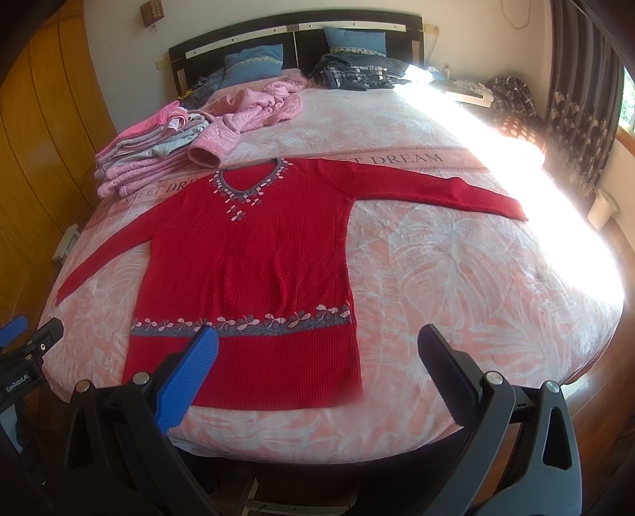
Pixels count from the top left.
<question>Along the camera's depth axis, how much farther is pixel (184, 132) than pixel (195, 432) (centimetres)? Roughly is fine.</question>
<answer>~39 centimetres.</answer>
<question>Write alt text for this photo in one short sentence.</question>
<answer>A red long-sleeved sweater lies spread out on a bed, with gripper arms in the foreground.</answer>
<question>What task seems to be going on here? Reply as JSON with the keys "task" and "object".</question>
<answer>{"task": "folding clothes", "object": "sweater"}</answer>
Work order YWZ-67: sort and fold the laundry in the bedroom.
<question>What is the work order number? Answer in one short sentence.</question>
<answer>The work order number is YWZ-67.</answer>
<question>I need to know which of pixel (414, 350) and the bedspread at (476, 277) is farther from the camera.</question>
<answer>The bedspread at (476, 277).</answer>
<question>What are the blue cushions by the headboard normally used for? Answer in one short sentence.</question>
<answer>They are normally used for resting the head or back on.</answer>
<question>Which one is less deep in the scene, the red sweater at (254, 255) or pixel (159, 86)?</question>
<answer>The red sweater at (254, 255).</answer>
